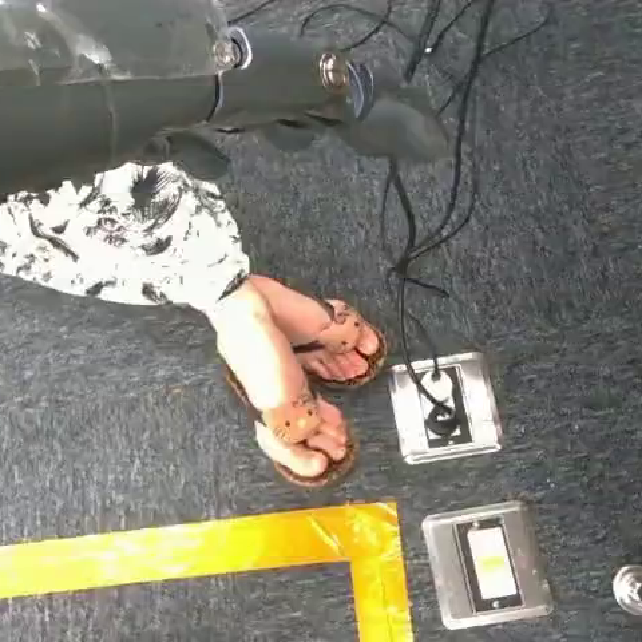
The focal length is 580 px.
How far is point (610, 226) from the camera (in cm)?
72.3
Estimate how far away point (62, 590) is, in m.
0.727
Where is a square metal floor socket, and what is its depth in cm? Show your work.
Location: (448, 431)
Edge pixels: (395, 416), (494, 400)
Apparent size = √((494 − 395)² + (416 − 400)²) = 100 px
Physical size ≈ 12.1 cm
Depth = focal length × physical size / apparent size = 580 × 12.1 / 100 = 70.2 cm
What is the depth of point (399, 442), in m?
0.703
